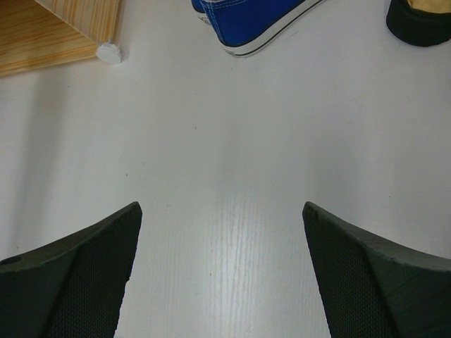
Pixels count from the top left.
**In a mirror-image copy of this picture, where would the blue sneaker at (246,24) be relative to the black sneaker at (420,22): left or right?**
Right.

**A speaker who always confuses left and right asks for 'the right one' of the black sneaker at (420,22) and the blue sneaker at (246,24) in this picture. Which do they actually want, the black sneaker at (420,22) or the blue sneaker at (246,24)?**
The blue sneaker.

